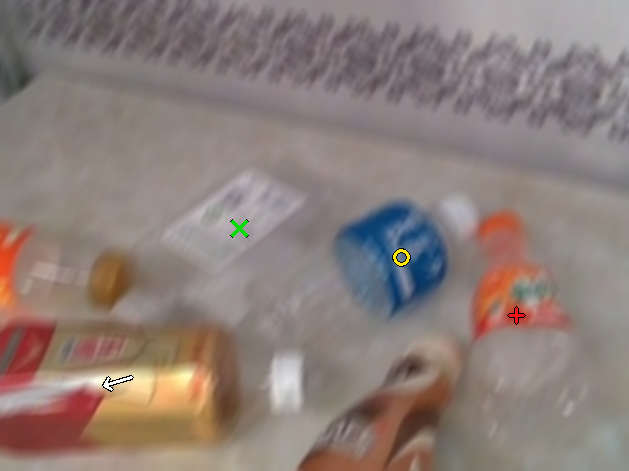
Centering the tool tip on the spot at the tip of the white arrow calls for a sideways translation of 9.7 centimeters left.
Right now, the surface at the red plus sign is 34.1 centimeters from the gripper tips.
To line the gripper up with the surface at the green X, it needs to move 3.1 centimeters left.
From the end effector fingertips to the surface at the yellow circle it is 37.4 centimeters.
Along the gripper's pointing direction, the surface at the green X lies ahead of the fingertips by 36.9 centimeters.
